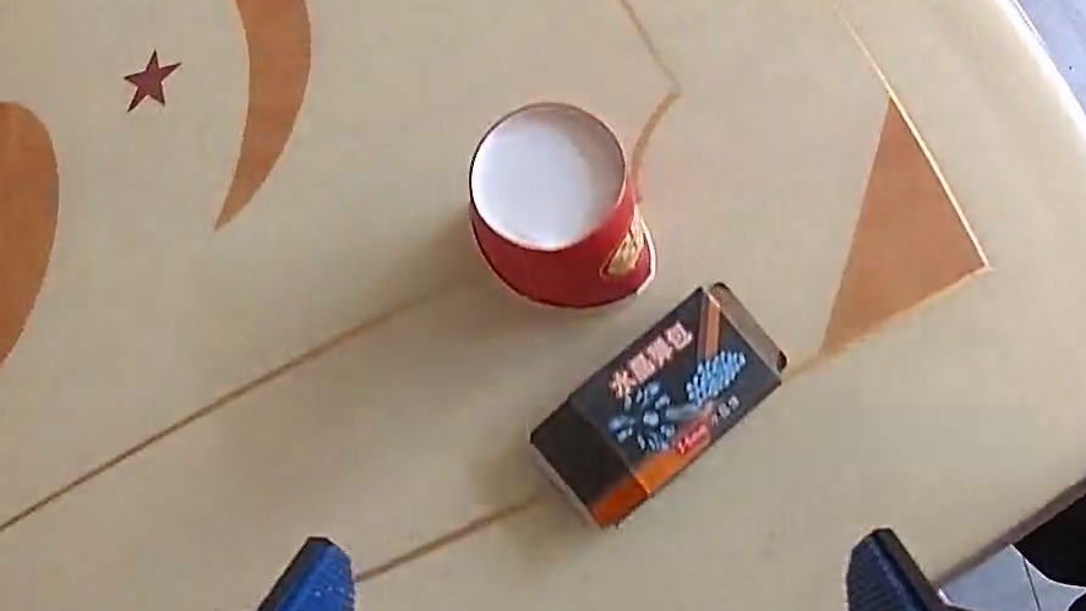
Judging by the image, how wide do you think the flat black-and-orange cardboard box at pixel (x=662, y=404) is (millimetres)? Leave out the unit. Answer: 51
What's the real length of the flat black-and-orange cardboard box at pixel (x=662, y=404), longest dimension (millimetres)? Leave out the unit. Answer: 105
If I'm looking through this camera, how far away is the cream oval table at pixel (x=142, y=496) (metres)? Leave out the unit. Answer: 0.314
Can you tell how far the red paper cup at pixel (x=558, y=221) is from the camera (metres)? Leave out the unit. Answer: 0.243
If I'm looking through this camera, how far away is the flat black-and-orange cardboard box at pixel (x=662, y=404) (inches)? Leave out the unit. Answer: 11.5
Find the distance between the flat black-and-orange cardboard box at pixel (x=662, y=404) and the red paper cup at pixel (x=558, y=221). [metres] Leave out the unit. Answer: 0.089
